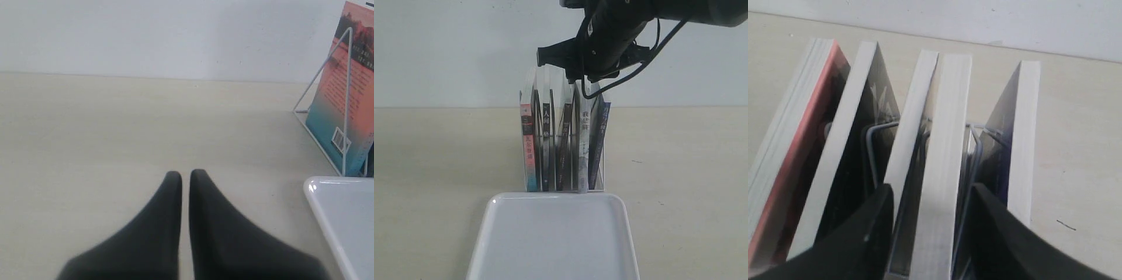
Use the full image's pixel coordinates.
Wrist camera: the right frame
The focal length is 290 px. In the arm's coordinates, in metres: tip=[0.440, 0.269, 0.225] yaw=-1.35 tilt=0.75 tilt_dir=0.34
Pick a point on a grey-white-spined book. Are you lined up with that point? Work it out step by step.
Grey-white-spined book: pixel (944, 117)
Spot straight below the gripper: (935, 208)
Offset right in the image ~ 0.004 m
Offset up in the image ~ 0.048 m
Image right, in the arm's axes = (cos(yaw), sin(yaw)) = (cos(-1.35), sin(-1.35)) = (0.219, -0.976)
Image up, in the arm's axes = (-sin(yaw), cos(yaw)) = (0.976, 0.219)
Move = offset right * image right + offset up * image up = 0.004 * (0.219, -0.976) + 0.048 * (0.976, 0.219) = (0.048, 0.007) m
Goal = tip + move = (0.440, 0.269) + (0.048, 0.007) = (0.488, 0.276) m
Length of the move = sqrt(0.048**2 + 0.007**2) = 0.049 m
Lined up (within 0.02 m)? 0.049 >= 0.02, so no
